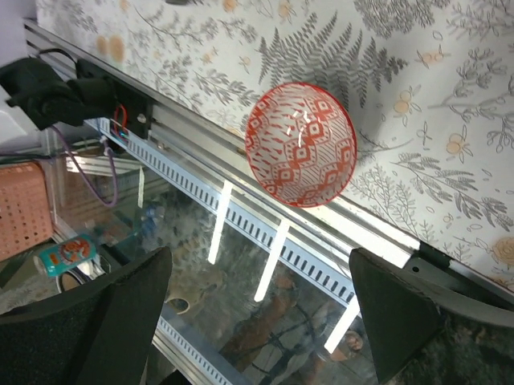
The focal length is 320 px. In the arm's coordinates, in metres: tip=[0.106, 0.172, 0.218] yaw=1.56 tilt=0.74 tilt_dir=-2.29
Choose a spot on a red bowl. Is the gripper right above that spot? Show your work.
Red bowl: pixel (300, 140)
Going straight down, the gripper lands at: (384, 142)
Gap right in the image ~ -0.064 m
Gap up in the image ~ 0.004 m
Image right, in the arm's axes = (cos(yaw), sin(yaw)) = (cos(1.56), sin(1.56)) = (0.011, 1.000)
Image up, in the arm's axes = (-sin(yaw), cos(yaw)) = (-1.000, 0.011)
Move = gap right * image right + gap up * image up = -0.064 * (0.011, 1.000) + 0.004 * (-1.000, 0.011) = (-0.005, -0.064) m
Target = tip + move = (0.106, 0.172) + (-0.005, -0.064) = (0.101, 0.108) m
Distance to move = sqrt((-0.005)**2 + (-0.064)**2) = 0.064 m
Lined up (within 0.02 m)? 0.064 >= 0.02, so no
